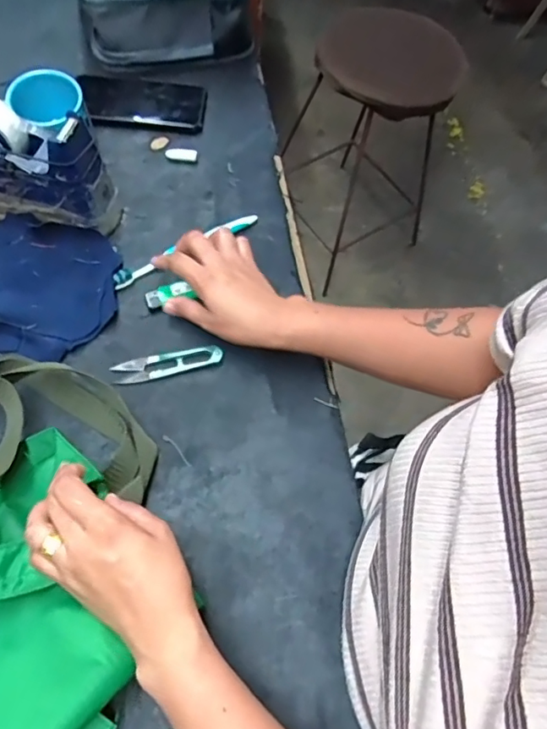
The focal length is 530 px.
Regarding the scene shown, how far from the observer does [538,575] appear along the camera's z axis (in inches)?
8.63

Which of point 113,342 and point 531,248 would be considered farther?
point 531,248

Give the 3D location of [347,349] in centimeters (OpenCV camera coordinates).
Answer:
(6.2, -1.3, 45.8)

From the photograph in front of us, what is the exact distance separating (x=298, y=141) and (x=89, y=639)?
1.65 m

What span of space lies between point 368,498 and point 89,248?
0.37 meters

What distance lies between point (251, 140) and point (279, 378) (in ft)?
1.03

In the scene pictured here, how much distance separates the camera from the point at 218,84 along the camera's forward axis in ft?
2.19

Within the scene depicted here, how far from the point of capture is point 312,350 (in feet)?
1.53

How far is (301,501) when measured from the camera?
18.03 inches

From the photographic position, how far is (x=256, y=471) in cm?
46.5

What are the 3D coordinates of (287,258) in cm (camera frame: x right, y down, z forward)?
(1.4, -11.3, 56.5)

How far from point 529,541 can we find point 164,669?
0.748 ft

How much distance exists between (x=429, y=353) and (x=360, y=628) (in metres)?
0.21

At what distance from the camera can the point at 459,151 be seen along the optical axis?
1.80m

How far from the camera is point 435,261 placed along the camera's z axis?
5.359ft

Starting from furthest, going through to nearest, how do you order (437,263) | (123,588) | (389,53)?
(437,263), (389,53), (123,588)

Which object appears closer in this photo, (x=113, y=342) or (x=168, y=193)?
(x=113, y=342)

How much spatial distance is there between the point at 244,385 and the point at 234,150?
304 mm

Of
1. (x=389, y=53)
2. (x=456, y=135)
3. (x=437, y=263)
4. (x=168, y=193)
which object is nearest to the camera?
(x=168, y=193)

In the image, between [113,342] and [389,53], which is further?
[389,53]

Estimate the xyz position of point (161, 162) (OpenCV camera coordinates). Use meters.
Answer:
(-0.132, -0.237, 0.614)

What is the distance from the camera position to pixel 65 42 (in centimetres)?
69.5

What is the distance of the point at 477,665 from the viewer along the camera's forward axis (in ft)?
0.74
